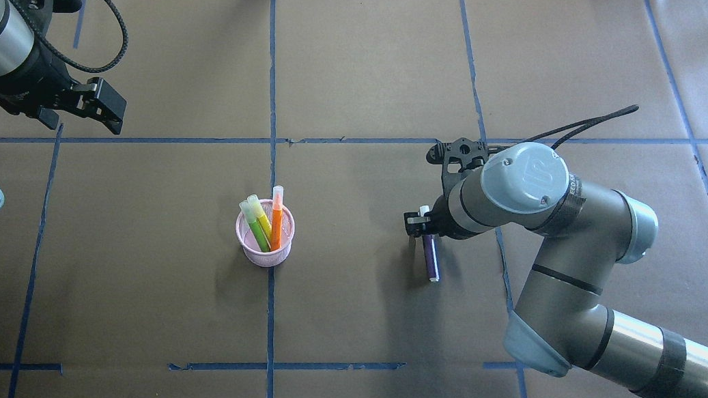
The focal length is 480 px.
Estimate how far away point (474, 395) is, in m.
0.74
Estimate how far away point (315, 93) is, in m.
0.94
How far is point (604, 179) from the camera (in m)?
0.88
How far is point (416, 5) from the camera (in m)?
1.02
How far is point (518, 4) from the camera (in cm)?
101.9
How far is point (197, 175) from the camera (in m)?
0.87
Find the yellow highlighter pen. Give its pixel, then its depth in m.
(259, 209), 0.750 m
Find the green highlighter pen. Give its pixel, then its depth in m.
(246, 208), 0.736 m
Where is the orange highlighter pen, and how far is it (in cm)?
(276, 205), 74.1 cm
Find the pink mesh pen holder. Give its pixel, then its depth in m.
(266, 205), 0.758 m
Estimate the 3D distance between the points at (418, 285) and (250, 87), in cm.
48.7
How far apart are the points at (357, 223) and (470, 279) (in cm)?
21.2
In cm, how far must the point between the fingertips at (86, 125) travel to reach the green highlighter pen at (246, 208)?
25.5
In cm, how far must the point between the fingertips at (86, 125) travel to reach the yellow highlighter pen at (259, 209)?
27.7
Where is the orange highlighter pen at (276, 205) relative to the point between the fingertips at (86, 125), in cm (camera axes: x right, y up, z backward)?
25.3, -11.0, -10.2
